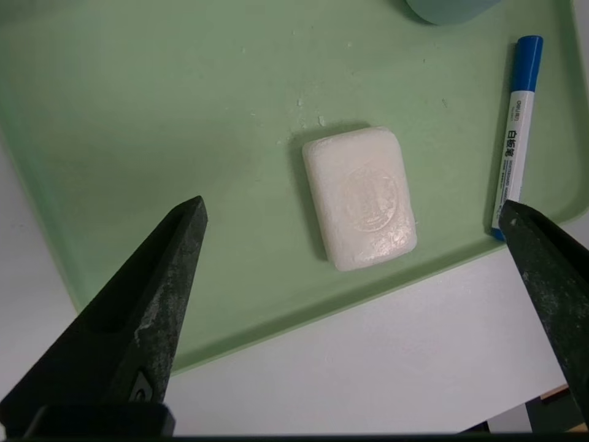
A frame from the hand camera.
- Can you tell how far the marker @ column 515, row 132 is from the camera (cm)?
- From where the picture was taken, the marker @ column 515, row 132 is about 27.9 cm away.
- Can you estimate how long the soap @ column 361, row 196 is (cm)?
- At its longest, the soap @ column 361, row 196 measures roughly 8.6 cm.
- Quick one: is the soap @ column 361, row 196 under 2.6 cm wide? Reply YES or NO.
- NO
